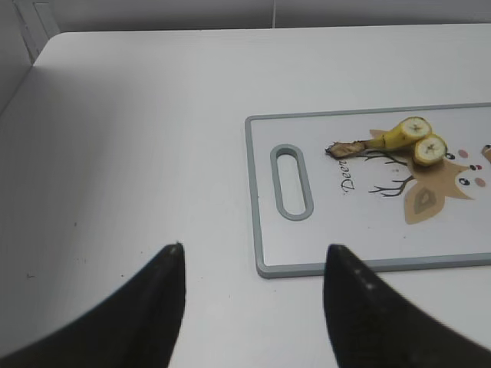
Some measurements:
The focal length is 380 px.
Which side would I find the banana at (430, 149) on relative to my fingers, left or right?
right
In this picture, how far from the camera is the banana at (430, 149)? I need it in centimeters.
around 42.4 centimetres
how far till the fingertips are even with the board at (404, 218)
I need it in centimeters.
around 25.5 centimetres
What lateral offset do the fingertips have to make up to be aligned with the board at (404, 218)? I need it in centimeters.
16.1 centimetres to the right
